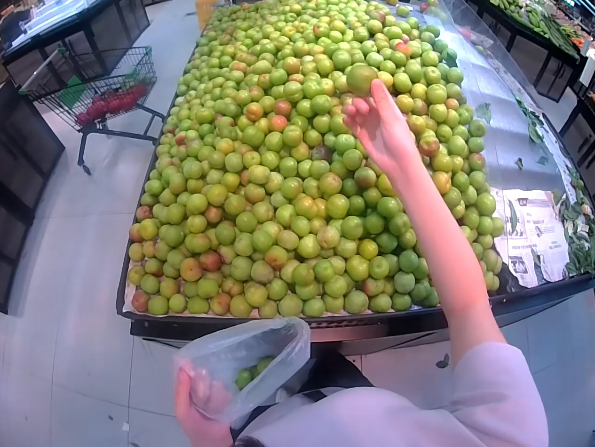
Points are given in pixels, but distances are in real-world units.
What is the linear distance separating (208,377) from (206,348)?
39 millimetres

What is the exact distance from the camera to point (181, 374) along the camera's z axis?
10.49 inches

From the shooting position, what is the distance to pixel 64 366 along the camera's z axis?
107.6cm

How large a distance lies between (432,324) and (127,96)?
5.813 ft

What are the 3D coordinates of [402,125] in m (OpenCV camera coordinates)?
(0.130, -0.117, 0.322)

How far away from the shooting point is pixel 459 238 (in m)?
0.33

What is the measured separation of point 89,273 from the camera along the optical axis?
132.5 cm

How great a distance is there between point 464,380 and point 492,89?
790 millimetres

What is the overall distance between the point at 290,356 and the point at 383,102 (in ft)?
1.25

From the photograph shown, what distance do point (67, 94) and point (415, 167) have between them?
1.92 m

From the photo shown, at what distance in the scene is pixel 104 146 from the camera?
180.3 cm

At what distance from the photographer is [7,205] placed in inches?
47.27

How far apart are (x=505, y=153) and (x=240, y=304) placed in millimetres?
778

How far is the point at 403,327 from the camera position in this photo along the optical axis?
591 mm

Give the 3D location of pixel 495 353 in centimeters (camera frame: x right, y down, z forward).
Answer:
(20.5, 12.6, 22.0)

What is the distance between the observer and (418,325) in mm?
592

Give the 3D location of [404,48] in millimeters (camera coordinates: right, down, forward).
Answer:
(260, -398, 546)

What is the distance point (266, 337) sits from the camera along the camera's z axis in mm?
462
